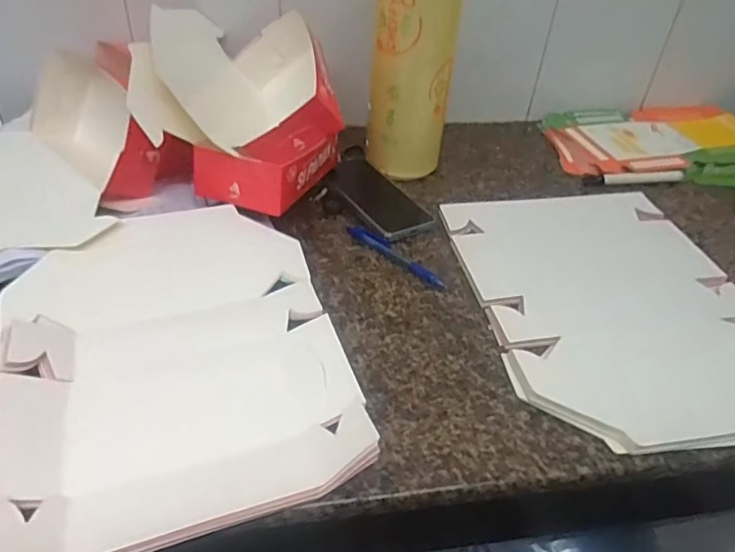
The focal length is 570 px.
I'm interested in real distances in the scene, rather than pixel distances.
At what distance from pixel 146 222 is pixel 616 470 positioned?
1.627 feet

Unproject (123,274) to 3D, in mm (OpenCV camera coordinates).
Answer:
(-245, -2, 570)

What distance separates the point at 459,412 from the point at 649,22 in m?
0.723

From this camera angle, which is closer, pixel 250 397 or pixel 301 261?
pixel 250 397

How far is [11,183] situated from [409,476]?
52.6 centimetres

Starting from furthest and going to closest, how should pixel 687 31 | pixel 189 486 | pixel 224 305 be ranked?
pixel 687 31 → pixel 224 305 → pixel 189 486

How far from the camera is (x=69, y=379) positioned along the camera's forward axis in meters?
0.479

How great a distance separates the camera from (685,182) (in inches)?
32.24

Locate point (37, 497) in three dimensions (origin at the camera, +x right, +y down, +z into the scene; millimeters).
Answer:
(-228, 152, 397)

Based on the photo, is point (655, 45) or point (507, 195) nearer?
point (507, 195)

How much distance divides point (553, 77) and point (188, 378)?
0.734 m

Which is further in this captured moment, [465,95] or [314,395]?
[465,95]

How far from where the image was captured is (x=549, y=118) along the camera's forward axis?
935 mm

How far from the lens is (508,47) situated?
88.7 centimetres

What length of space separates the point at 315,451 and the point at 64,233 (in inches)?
13.73

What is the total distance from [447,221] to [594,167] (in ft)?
0.931

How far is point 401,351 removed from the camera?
54.4cm

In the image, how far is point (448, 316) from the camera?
583 millimetres

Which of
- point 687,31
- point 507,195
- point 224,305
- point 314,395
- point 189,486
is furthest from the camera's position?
point 687,31

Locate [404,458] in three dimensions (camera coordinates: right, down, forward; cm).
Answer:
(2.9, 14.4, 45.9)

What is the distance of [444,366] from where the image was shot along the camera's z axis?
20.99 inches

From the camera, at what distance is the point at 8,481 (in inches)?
15.64

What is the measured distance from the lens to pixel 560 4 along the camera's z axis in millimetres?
847
